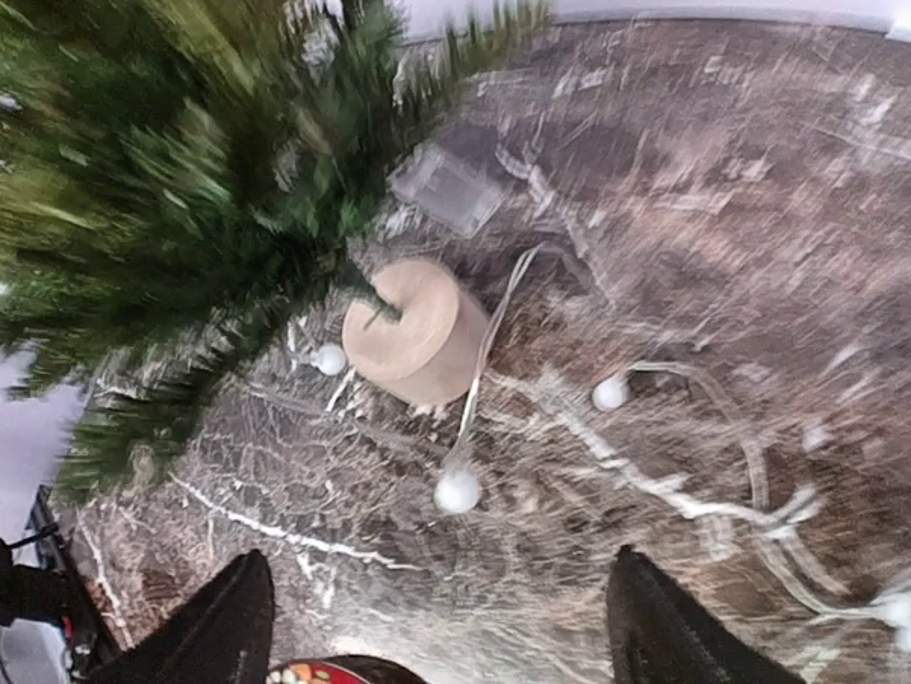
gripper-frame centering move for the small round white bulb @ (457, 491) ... right 0.01 m and down 0.12 m
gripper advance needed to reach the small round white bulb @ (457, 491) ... 0.15 m
